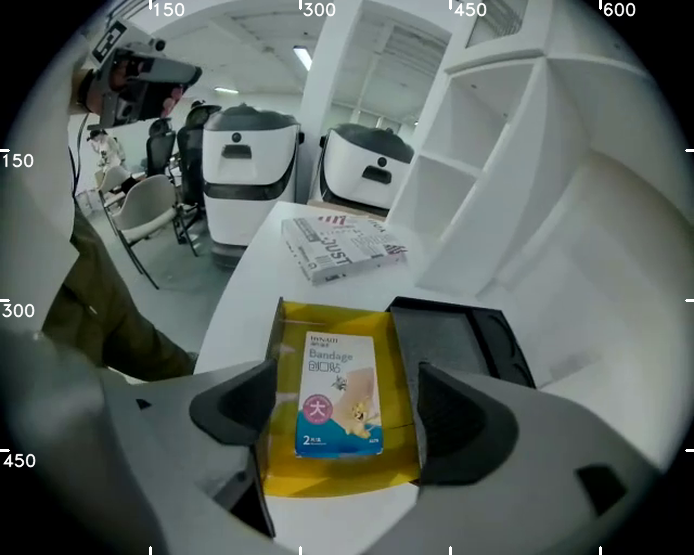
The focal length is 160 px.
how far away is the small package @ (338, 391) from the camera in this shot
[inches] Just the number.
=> 6.1
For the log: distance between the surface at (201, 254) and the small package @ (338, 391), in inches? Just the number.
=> 59.3
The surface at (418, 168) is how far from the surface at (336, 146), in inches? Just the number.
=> 23.3
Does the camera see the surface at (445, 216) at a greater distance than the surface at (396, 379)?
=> yes
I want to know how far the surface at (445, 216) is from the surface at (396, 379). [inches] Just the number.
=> 21.7
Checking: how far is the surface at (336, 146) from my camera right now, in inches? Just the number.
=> 29.0
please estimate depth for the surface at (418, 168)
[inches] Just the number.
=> 15.3
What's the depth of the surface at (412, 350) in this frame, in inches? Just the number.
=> 6.6
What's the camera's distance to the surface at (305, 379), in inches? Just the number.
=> 6.2
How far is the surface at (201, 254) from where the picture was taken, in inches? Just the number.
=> 41.1
